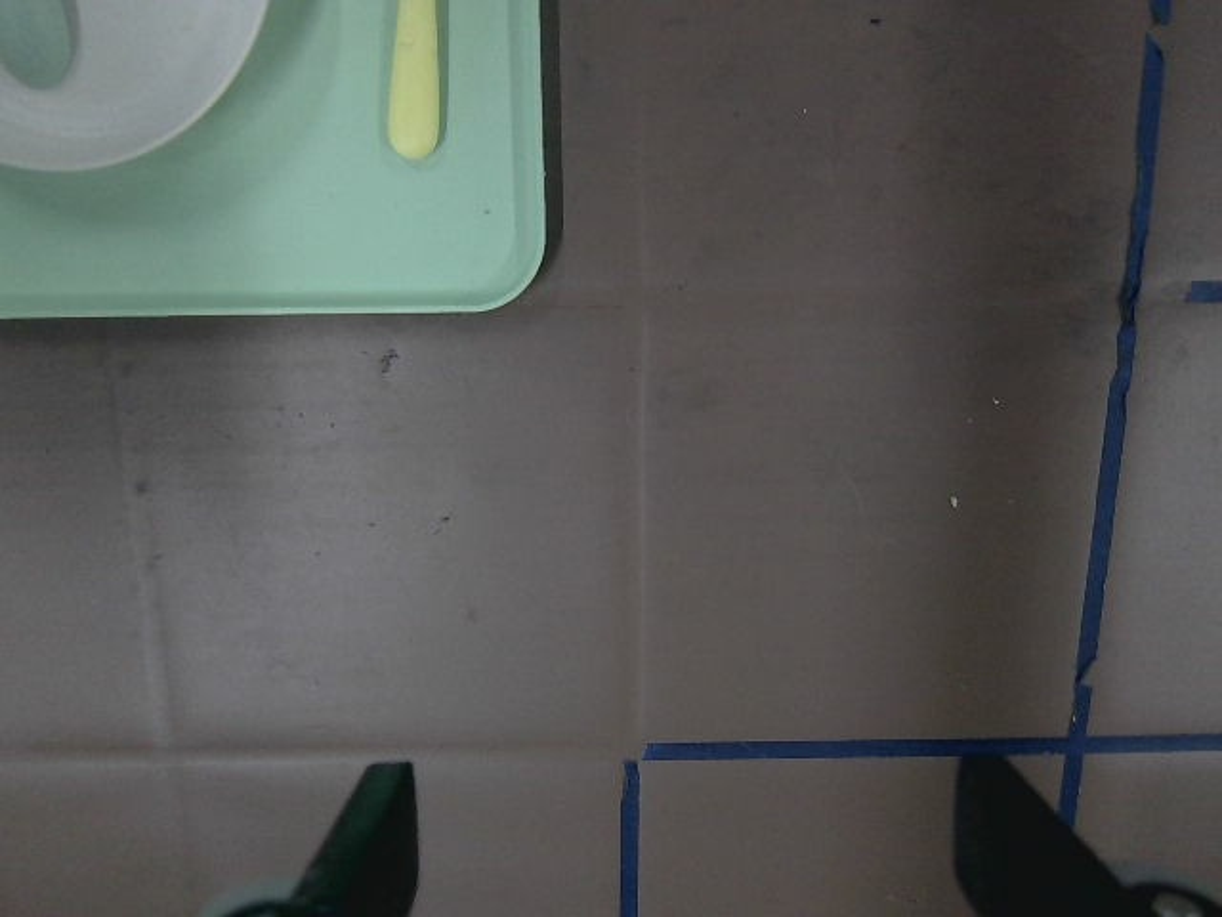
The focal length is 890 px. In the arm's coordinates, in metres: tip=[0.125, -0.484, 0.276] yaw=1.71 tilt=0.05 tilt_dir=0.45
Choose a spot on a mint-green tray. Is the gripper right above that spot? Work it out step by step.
Mint-green tray: at (281, 209)
Where the gripper would land: (634, 493)
Offset right in the image ≈ -0.158 m
Offset up in the image ≈ 0.137 m
Image right, in the arm's axes = (cos(yaw), sin(yaw)) = (cos(1.71), sin(1.71)) = (-0.139, 0.990)
Image up, in the arm's axes = (-sin(yaw), cos(yaw)) = (-0.990, -0.139)
Move = offset right × image right + offset up × image up = -0.158 × (-0.139, 0.990) + 0.137 × (-0.990, -0.139) = (-0.114, -0.175) m
Goal = tip + move = (0.125, -0.484) + (-0.114, -0.175) = (0.011, -0.659) m
Length of the move = √((-0.114)² + (-0.175)²) = 0.209 m
Lined up (within 0.02 m)? 0.209 ≥ 0.02, so no
